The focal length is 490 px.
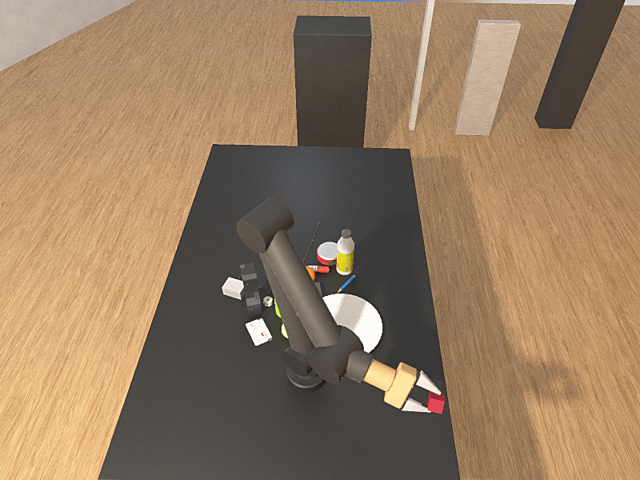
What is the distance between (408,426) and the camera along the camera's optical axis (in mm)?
1260

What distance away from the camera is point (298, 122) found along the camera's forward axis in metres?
2.715

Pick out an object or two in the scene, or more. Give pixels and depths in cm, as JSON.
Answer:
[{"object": "card", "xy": [258, 331], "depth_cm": 146.5}, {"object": "block", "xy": [234, 288], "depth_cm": 154.0}]

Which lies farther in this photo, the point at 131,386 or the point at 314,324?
the point at 131,386

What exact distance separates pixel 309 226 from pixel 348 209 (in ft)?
0.574

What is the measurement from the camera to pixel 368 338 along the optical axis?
1.438 meters

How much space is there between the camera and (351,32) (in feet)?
7.806

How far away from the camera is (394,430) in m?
1.254

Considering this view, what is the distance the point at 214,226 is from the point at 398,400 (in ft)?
3.371

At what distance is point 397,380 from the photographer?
0.998 m

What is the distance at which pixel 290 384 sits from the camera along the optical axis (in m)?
1.337

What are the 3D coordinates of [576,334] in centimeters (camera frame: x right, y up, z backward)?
(118.6, -43.9, -224.8)

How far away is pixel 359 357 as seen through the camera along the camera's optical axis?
100.9 cm

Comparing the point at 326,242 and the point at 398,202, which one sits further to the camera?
the point at 398,202

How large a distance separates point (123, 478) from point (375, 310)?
807 millimetres

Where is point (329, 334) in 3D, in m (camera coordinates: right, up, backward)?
(0.019, -0.195, -1.007)

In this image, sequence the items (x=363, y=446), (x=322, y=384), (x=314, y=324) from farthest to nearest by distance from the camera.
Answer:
(x=322, y=384) → (x=363, y=446) → (x=314, y=324)

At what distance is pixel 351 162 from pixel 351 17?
0.941 meters
